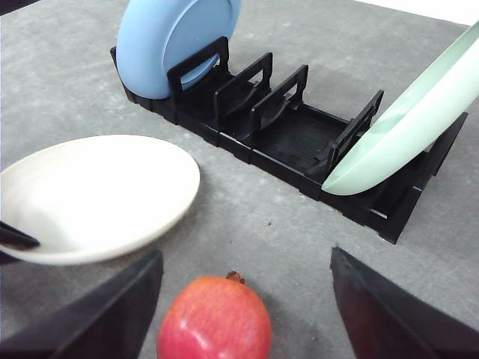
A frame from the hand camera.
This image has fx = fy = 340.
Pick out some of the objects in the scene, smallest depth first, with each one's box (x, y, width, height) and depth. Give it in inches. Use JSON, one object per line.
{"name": "red pomegranate", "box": [157, 272, 114, 87], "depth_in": 8.4}
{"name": "blue plate", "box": [116, 0, 125, 99], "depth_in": 13.4}
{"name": "black dish rack", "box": [123, 37, 344, 207], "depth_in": 15.9}

